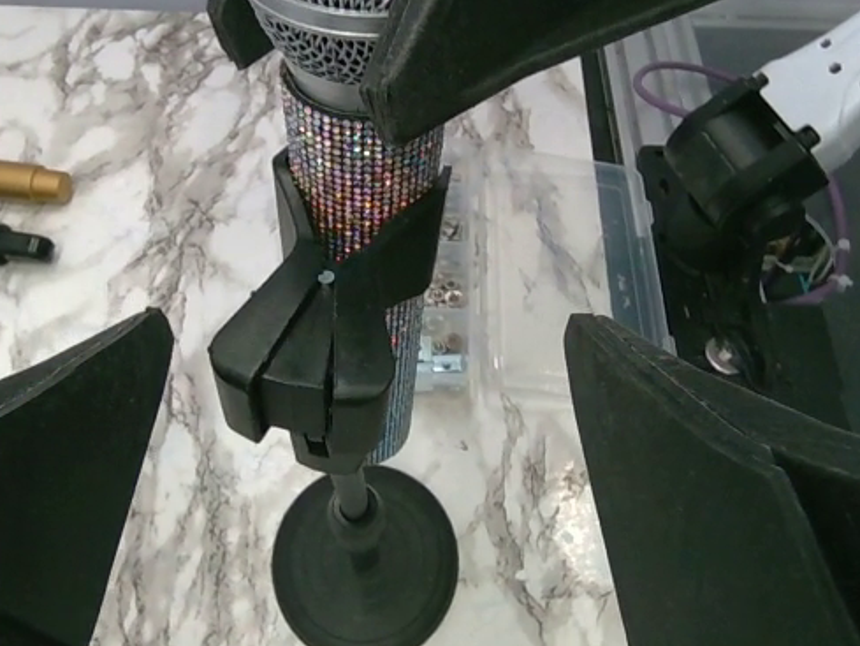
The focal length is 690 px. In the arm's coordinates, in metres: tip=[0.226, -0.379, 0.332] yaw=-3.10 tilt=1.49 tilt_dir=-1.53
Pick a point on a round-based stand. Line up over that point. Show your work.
Round-based stand: pixel (366, 583)
Going straight down, the gripper lands at: (370, 334)
Offset right in the picture: about -0.018 m
Offset up in the picture: about 0.000 m
Picture right, in the arm's axes = (cos(yaw), sin(yaw)) = (cos(-3.10), sin(-3.10)) = (-0.999, -0.042)
Picture up, in the arm's axes = (-sin(yaw), cos(yaw)) = (0.042, -0.999)
Move = offset right * picture right + offset up * picture up = -0.018 * (-0.999, -0.042) + 0.000 * (0.042, -0.999) = (0.018, 0.001) m
Goal = tip + move = (0.226, -0.379) + (0.018, 0.001) = (0.244, -0.378) m
Distance to move = sqrt(0.018^2 + 0.001^2) = 0.018 m
Lined up to begin with (within 0.02 m)? 0.018 < 0.02, so yes
